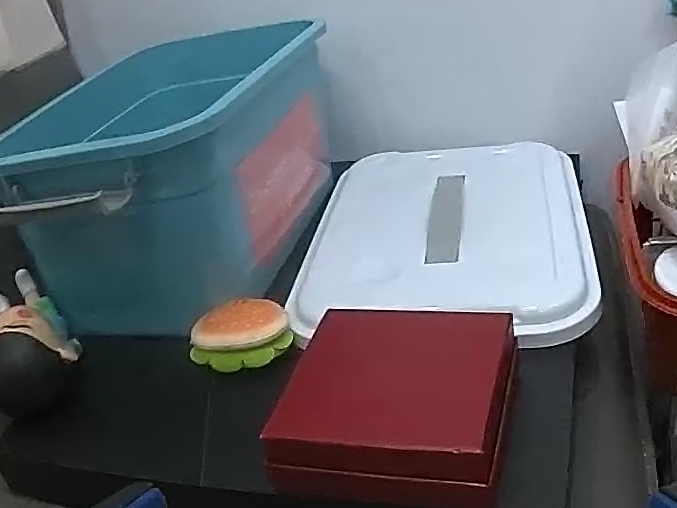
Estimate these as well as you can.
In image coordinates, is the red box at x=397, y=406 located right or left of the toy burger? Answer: right
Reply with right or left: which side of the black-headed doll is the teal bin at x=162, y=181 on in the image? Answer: right
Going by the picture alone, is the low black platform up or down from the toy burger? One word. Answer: down
